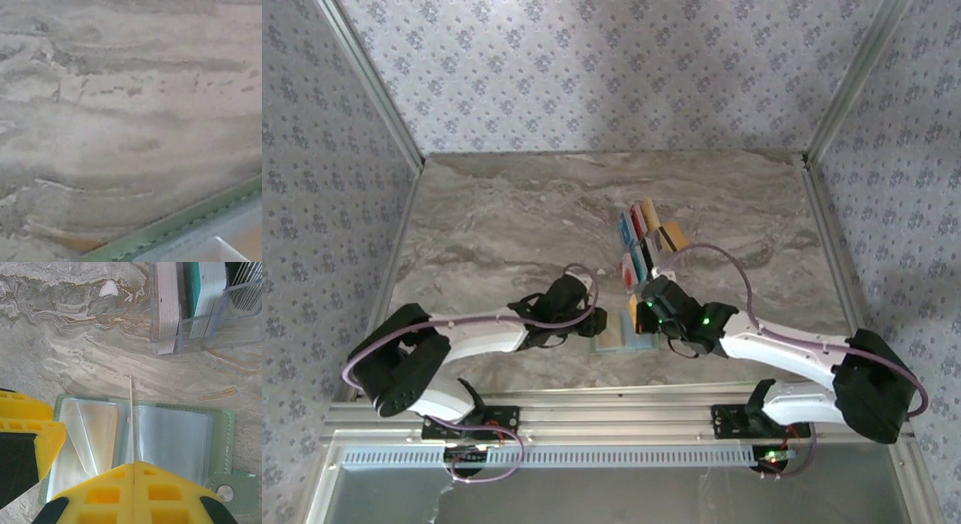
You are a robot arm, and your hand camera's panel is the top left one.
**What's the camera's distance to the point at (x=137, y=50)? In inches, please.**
That's 4.7 in.

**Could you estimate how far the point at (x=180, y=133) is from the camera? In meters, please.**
0.117 m, roughly.

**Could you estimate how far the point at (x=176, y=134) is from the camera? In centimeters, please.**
The depth is 11.7 cm.

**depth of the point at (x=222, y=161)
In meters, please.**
I'd say 0.118 m.

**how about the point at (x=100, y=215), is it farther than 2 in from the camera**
yes

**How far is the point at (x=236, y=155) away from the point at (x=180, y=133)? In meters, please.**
Approximately 0.015 m.

